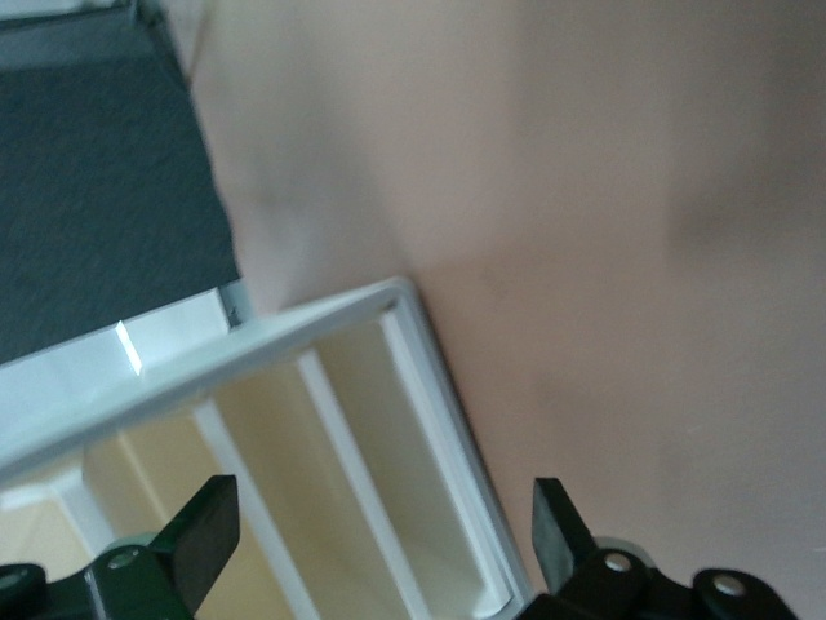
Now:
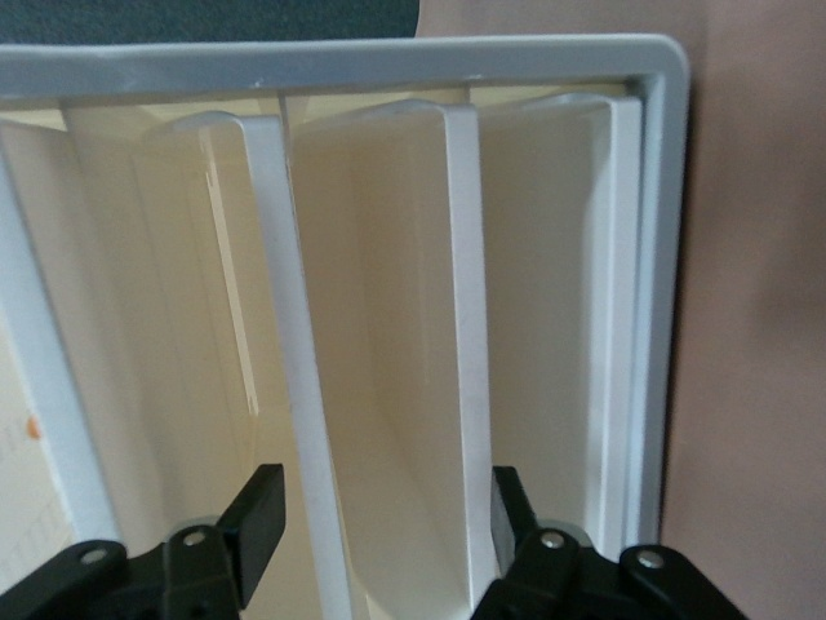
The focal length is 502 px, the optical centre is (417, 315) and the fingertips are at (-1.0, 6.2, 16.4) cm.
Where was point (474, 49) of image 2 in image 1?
[296, 331]
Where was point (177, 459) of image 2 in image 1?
out of view
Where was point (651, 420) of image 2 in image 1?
[472, 466]
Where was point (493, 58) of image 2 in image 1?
[309, 330]
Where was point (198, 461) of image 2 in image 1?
out of view
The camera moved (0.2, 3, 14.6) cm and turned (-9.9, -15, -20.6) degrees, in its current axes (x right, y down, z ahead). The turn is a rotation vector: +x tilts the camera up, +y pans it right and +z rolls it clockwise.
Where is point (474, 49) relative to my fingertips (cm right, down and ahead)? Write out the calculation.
Same point in image 1: (296, 331)
Lens distortion: small
With the camera's turn undone = (296, 331) rotated by (9.9, 15, 20.6) degrees = (444, 226)
Parallax in y = 226 - 49 = 177 px
Pixels from centre = 226 - 315 = -89 px
Depth = (focal length · move down - pixels from centre · move ahead) / parallax = (502 · 3 - (-89) · 14.6) / 177 = (1506 - (-1299.4)) / 177 = 2805.4 / 177 = 15.8 cm
Right of the camera = (x - centre x) · depth / focal length = (474 - 417) · 15.8 / 502 = 1.8 cm
Down from the camera = (y - centre y) · depth / focal length = (49 - 315) · 15.8 / 502 = -8.4 cm
Offset = (right, down, depth) - fingertips = (1.8, -8.4, 15.8) - (-1.0, 6.2, 16.4) = (2.8, -14.6, -0.6) cm
Would the fingertips close on that exact spot? no
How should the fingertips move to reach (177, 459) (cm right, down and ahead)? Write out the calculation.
Same point in image 1: out of view, so can't triangulate
Depth ≈ 21.3 cm
Right of the camera = (x - centre x) · depth / focal length = (177 - 417) · 21.3 / 502 = -10.2 cm
Down from the camera = (y - centre y) · depth / focal length = (459 - 315) · 21.3 / 502 = 6.1 cm
Offset = (right, down, depth) - fingertips = (-10.2, 6.1, 21.3) - (-1.0, 6.2, 16.4) = (-9.2, -0.1, 4.9) cm
Would the fingertips close on that exact spot? no
